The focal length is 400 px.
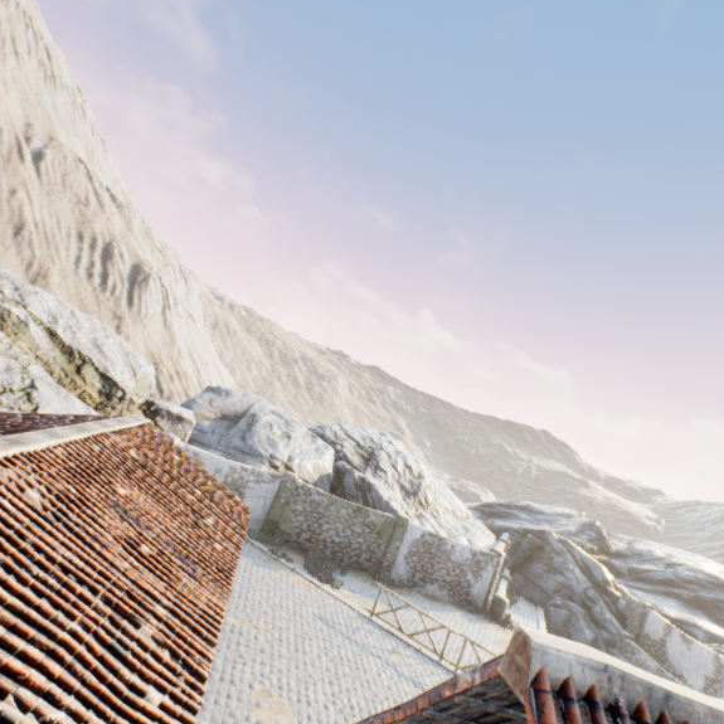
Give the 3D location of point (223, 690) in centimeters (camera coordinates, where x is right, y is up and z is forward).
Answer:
(-322, -765, 972)

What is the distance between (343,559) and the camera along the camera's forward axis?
2065 centimetres

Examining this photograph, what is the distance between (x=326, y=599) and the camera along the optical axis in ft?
53.3

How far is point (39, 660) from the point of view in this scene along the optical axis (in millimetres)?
4013

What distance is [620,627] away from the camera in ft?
84.5

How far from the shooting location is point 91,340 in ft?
59.0

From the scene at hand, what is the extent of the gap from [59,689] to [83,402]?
15.2m

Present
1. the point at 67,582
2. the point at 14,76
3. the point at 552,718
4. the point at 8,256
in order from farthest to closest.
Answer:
1. the point at 14,76
2. the point at 8,256
3. the point at 67,582
4. the point at 552,718

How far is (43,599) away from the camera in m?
4.65

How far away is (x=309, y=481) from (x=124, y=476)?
50.5 feet

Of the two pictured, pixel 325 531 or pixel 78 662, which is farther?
pixel 325 531

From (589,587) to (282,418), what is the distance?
78.4 feet

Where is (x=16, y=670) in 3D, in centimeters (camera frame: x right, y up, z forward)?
(-309, -276, 379)

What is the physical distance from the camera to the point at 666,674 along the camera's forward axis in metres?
21.0

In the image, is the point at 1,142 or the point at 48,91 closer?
the point at 1,142

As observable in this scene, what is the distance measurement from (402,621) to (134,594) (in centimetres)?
1440

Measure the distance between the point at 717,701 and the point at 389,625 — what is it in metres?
15.6

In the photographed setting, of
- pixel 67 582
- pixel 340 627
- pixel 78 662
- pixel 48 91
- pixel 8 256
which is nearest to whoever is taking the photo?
pixel 78 662

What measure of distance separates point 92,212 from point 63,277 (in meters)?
13.8

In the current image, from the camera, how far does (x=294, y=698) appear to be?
10354 millimetres

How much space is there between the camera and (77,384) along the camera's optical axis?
1653cm

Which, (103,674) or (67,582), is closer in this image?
(103,674)

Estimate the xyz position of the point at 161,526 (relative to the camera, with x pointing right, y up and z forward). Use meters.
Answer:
(-3.76, -3.10, 7.80)
